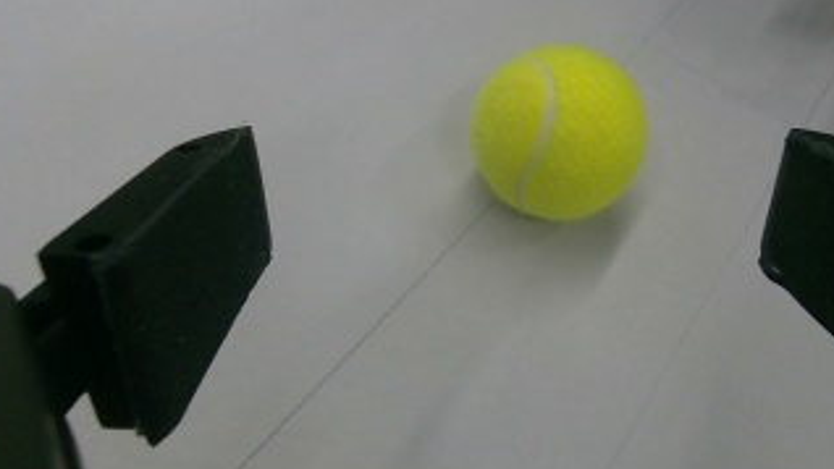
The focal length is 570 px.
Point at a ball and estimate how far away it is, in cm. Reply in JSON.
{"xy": [559, 132], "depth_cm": 19.0}
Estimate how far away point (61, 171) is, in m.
0.224
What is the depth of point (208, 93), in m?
0.255
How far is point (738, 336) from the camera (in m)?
0.219
